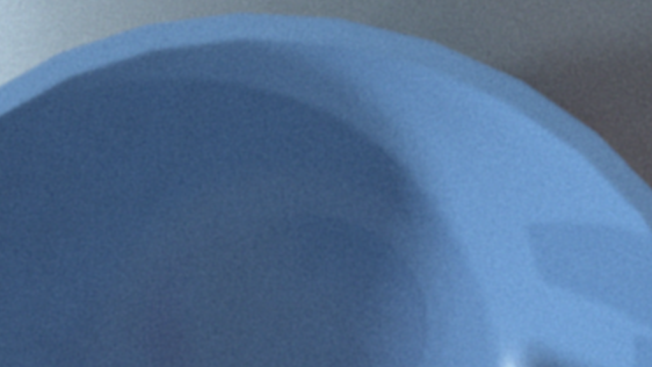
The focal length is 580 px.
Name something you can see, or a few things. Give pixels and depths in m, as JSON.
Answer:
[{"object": "bowl", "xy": [276, 285], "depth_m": 0.129}]

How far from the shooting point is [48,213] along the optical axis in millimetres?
105

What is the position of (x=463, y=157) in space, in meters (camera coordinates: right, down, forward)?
(0.024, -0.005, 0.100)

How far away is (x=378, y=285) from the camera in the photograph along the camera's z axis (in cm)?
12.7

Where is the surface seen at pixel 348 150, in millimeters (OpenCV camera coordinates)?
(5, -6, 112)

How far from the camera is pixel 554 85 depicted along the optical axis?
0.117 metres

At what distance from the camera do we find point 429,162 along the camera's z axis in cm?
10.7

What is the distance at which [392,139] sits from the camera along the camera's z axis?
0.346 ft

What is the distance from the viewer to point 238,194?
0.404 ft

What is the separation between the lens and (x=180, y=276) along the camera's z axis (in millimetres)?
130

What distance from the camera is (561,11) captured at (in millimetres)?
113
